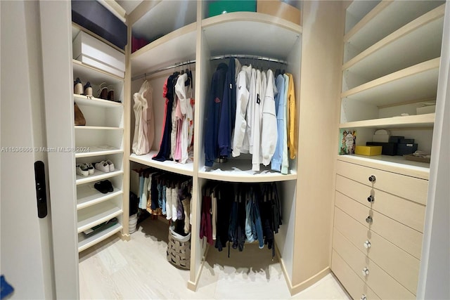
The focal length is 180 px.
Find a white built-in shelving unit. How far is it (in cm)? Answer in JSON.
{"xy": [98, 150], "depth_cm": 170.3}
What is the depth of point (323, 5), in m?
1.312
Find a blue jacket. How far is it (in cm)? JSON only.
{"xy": [214, 114], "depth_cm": 135.3}
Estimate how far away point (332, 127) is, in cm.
140.1
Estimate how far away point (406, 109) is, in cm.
140.5
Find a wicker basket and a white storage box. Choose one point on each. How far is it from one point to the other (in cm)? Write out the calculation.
Wicker basket: at (178, 250), depth: about 153.1 cm
White storage box: at (98, 54), depth: about 151.9 cm
Gap in the image plane: about 181.6 cm
Depth gap = 153.1 - 151.9 = 1.2 cm
Straight-line distance = sqrt(gap in the image plane^2 + depth gap^2) = sqrt(181.6^2 + 1.2^2) = 181.6 cm
